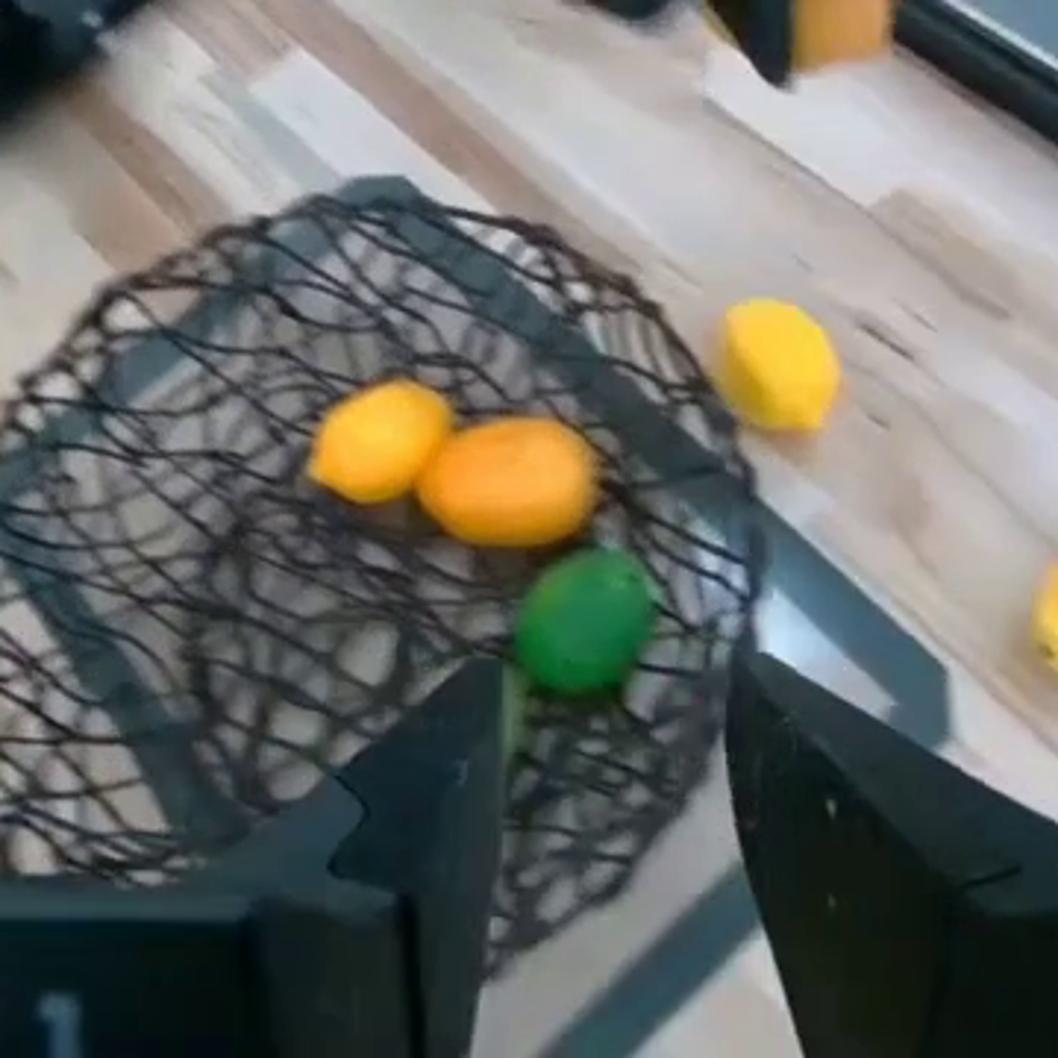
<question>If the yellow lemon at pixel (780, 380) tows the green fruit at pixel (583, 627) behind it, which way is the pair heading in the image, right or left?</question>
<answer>right</answer>
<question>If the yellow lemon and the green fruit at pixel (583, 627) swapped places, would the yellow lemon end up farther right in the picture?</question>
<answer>no</answer>
